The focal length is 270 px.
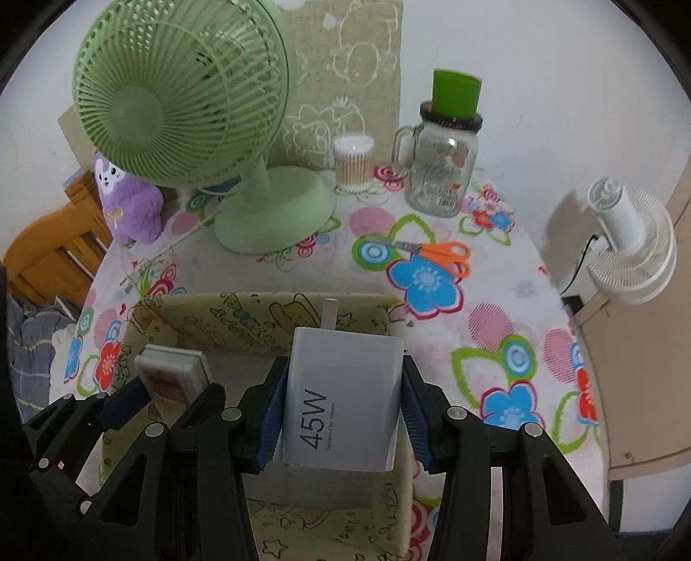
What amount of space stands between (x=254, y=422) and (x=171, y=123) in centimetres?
19.0

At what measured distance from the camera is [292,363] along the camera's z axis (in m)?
0.100

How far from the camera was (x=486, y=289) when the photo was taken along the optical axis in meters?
0.265

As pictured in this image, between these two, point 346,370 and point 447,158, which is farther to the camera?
point 447,158

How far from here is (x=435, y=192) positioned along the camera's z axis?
0.292 meters

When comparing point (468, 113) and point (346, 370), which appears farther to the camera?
point (468, 113)

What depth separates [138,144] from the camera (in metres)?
0.134

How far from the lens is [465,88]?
183mm

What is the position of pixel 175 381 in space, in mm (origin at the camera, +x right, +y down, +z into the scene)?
(-90, 46, 116)

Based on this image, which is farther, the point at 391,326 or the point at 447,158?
the point at 447,158

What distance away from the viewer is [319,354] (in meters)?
0.101

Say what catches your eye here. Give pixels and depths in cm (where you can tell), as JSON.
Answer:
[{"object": "pale green fan", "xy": [182, 91]}, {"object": "tablecloth", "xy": [497, 298], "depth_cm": 25.8}]

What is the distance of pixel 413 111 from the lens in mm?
327

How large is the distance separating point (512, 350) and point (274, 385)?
0.783 ft

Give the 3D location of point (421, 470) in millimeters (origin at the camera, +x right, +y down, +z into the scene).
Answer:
(64, 143, 178)

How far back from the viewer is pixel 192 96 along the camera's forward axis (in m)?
0.113

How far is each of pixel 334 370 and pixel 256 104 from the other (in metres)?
0.173

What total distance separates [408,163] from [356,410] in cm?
34.5
